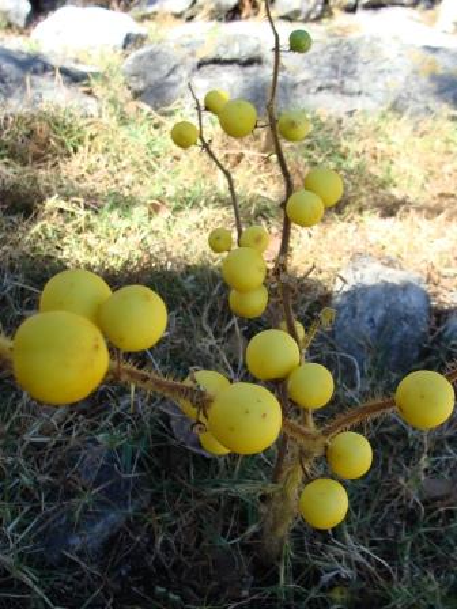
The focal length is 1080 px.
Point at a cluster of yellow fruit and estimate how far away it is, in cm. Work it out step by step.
Position in the image: (82, 333)
Edge pixels: (15, 377), (151, 290)
Size in pixels = √((151 − 15)² + (377 − 290)²) = 161 px
Actual size ≈ 5.4 cm
Depth = focal length × actual size / size in pixels = 1080 × 5.4 / 161 = 36.2 cm
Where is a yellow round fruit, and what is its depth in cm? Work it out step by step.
Position in the image: (59, 356)
Edge pixels: (12, 341), (105, 374)
Size in pixels = √((105 − 12)² + (374 − 341)²) = 99 px
Actual size ≈ 3.2 cm
Depth = focal length × actual size / size in pixels = 1080 × 3.2 / 99 = 34.9 cm
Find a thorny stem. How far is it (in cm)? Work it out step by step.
Position in the image: (219, 165)
Edge pixels: (189, 83), (238, 242)
Size in pixels = √((238 − 189)² + (242 − 83)²) = 166 px
Actual size ≈ 9.3 cm
Depth = focal length × actual size / size in pixels = 1080 × 9.3 / 166 = 60.5 cm
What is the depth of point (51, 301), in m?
0.385
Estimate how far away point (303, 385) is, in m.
0.453
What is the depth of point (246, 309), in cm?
53.4
